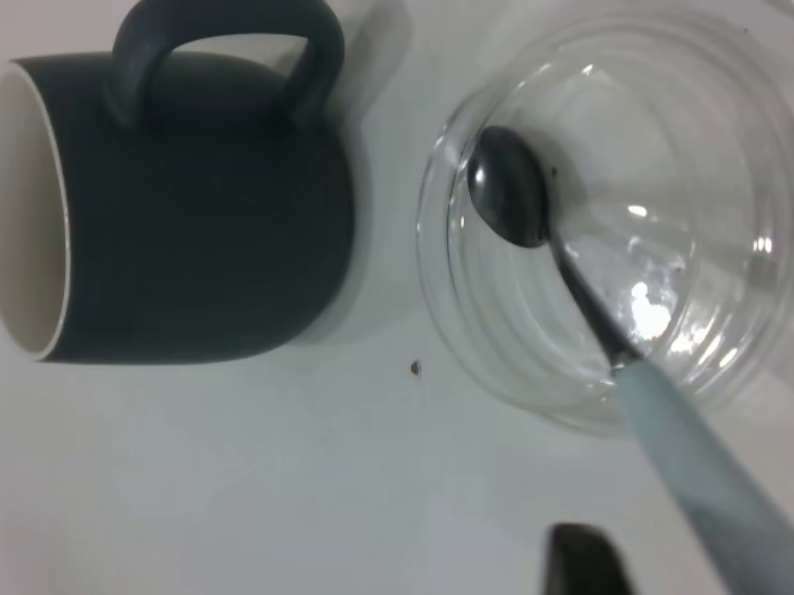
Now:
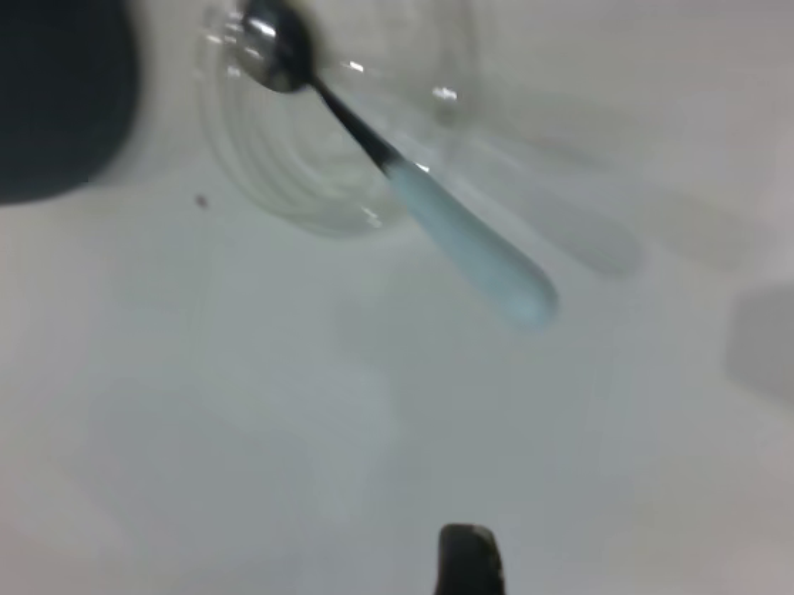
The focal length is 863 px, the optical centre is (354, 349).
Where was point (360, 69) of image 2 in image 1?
[633, 213]
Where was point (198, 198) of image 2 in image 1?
[412, 364]
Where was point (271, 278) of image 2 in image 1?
[494, 472]
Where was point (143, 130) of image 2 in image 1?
[354, 282]
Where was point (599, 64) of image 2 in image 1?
out of view
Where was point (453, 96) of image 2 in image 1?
[777, 252]
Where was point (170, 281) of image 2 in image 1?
[372, 458]
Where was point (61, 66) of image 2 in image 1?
[264, 211]
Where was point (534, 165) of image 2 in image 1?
out of view
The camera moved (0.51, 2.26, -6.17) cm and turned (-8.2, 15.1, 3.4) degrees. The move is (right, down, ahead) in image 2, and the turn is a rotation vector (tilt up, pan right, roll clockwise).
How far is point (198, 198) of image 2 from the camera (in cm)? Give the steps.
Match in image 1: (412, 364)
Lens distortion: small
Without the rotation = (412, 364) rotated by (8.2, -15.1, -3.4) degrees = (179, 242)
Disparity in y = 242 - 198 = 44 px
Pixels from centre = 242 - 349 = -107 px
Depth = (focal length * move down - pixels from centre * move ahead) / disparity = (863 * 2.26 - (-107) * (-6.17)) / 44 = (1950.38 - 660.19) / 44 = 1290.19 / 44 = 29.3 cm
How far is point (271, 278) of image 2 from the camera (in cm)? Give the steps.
Match in image 1: (494, 472)
Lens distortion: small
Without the rotation = (494, 472) rotated by (8.2, -15.1, -3.4) degrees = (268, 345)
Disparity in y = 345 - 278 = 67 px
Pixels from centre = 345 - 349 = -4 px
Depth = (focal length * move down - pixels from centre * move ahead) / disparity = (863 * 2.26 - (-4) * (-6.17)) / 67 = (1950.38 - 24.68) / 67 = 1925.7 / 67 = 28.7 cm
